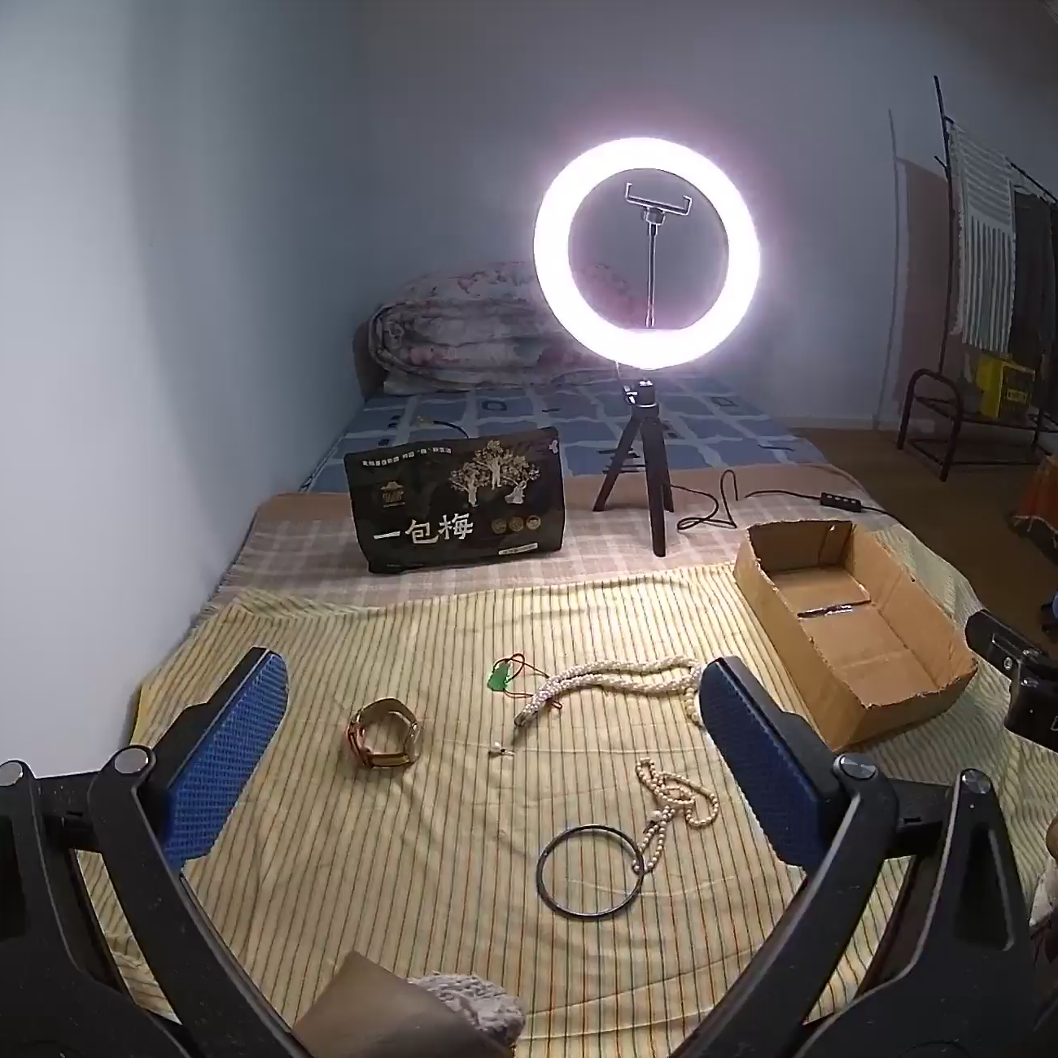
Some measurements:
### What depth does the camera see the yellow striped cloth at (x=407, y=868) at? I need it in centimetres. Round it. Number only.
27

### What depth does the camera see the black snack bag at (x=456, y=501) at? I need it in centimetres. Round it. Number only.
56

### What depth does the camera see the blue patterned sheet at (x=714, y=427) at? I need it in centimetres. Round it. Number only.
99

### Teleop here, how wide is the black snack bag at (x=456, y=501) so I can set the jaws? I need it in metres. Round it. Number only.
0.14

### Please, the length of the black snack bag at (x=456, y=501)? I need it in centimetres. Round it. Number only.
24

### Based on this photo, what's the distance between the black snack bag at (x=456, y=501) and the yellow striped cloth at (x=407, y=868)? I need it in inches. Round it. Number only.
15

